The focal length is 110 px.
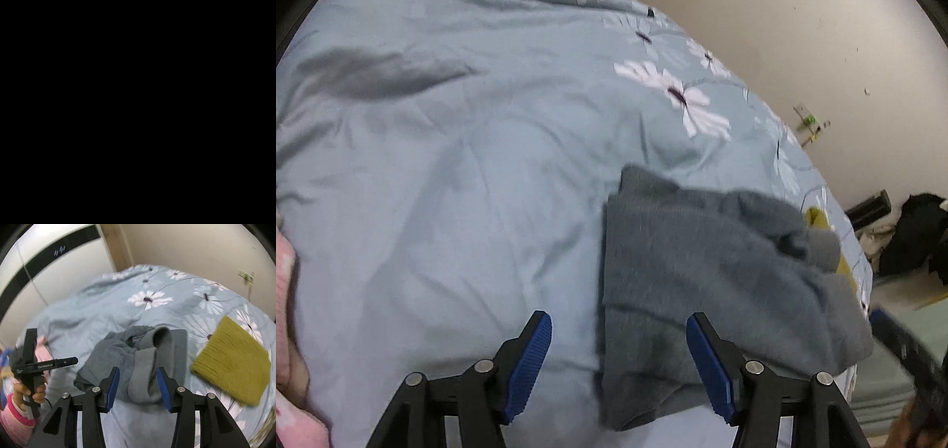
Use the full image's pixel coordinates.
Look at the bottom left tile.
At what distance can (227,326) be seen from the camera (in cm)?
23.4

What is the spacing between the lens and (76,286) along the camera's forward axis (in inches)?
40.46

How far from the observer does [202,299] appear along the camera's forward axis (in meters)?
0.384

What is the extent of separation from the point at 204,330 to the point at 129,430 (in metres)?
0.367

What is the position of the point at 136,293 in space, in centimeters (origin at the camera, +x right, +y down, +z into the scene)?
(-1.0, -27.5, 55.3)

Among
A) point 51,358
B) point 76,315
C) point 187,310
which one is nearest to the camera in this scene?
point 187,310

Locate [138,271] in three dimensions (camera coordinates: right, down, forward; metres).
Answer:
(0.004, -0.553, 0.693)

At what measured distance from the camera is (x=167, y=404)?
7.2 centimetres

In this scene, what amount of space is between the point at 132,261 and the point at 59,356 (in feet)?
9.527

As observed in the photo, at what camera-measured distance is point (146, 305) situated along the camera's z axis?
17.77 inches

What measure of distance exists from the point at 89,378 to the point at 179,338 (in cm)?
24.5

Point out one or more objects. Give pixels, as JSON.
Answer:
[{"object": "rumpled grey garment", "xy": [138, 355]}, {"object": "olive folded knit", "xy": [232, 362]}]

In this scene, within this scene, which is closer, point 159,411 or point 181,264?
point 159,411

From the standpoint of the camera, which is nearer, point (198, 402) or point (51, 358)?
point (198, 402)

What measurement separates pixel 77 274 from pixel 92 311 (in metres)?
0.902

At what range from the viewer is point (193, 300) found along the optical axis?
37.0 centimetres

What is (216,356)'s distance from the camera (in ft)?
0.686

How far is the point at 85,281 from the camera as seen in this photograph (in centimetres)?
106.3
